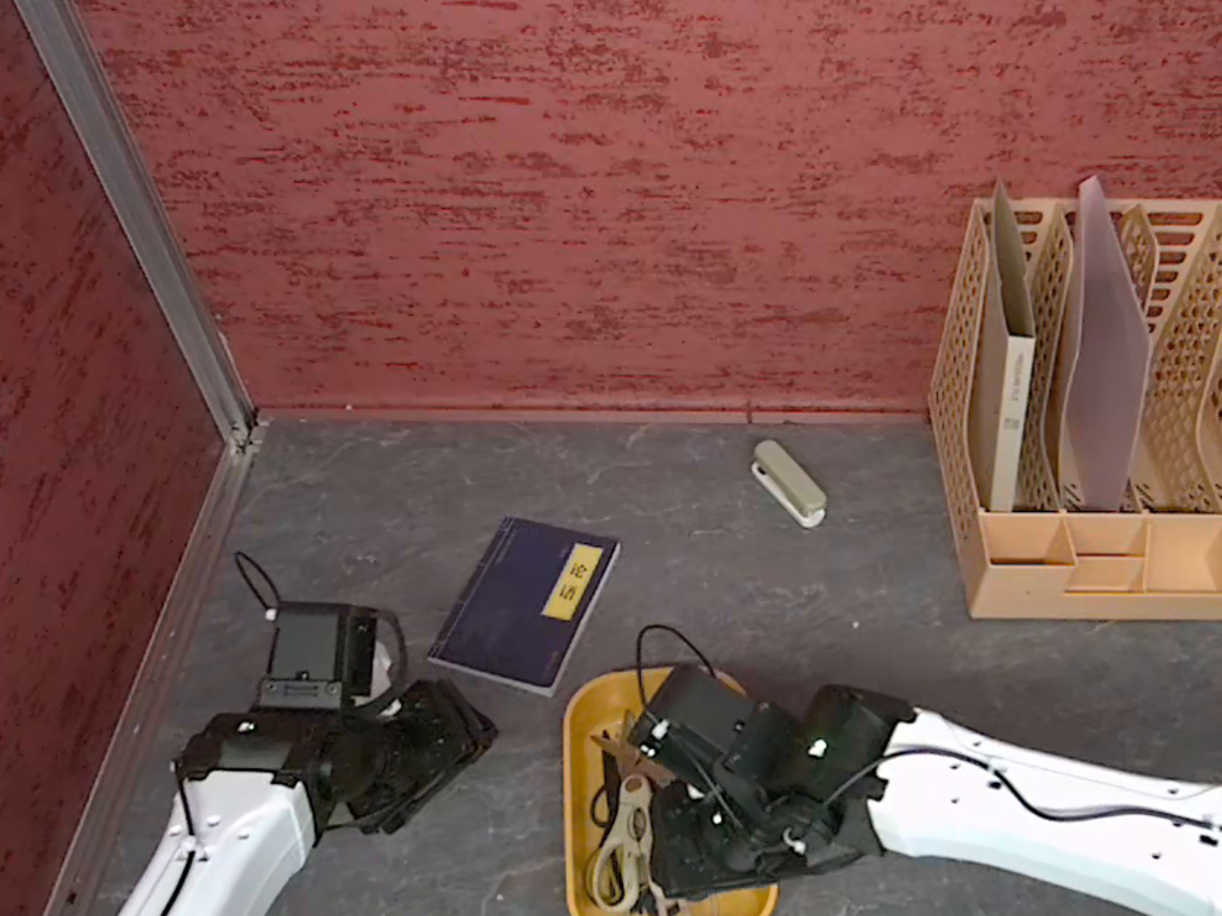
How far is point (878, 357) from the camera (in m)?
1.208
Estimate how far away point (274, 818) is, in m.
0.546
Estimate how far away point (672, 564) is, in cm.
110.5
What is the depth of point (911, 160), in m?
1.015
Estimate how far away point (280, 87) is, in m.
0.960
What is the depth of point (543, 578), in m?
1.080
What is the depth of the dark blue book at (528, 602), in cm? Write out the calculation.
Real span ~ 13.2 cm
Edges: (470, 577), (585, 626)
Span in the image = sqrt((585 - 470)**2 + (626 - 577)**2) = 125 px
Focal length ~ 1060 px
Depth = focal length * real span / span in the image = 1060 * 13.2 / 125 = 111.9 cm
